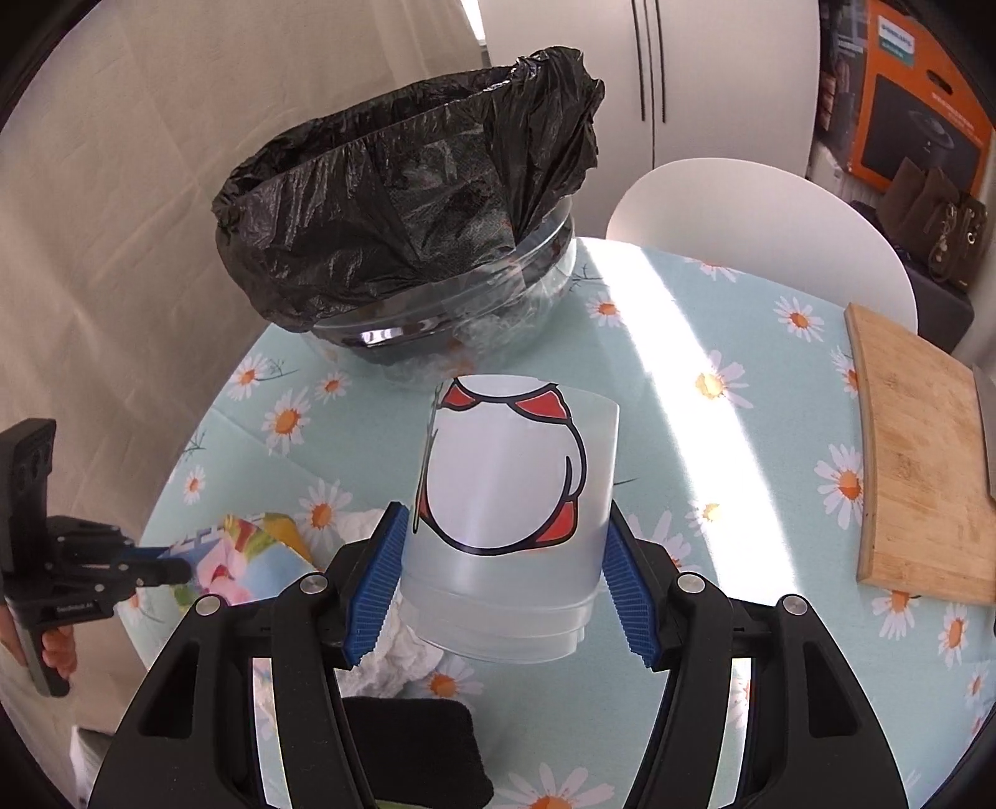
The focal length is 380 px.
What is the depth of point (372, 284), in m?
0.163
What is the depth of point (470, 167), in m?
0.139
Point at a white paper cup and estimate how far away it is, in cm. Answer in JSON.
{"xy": [513, 498], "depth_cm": 8.1}
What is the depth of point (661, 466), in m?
0.218
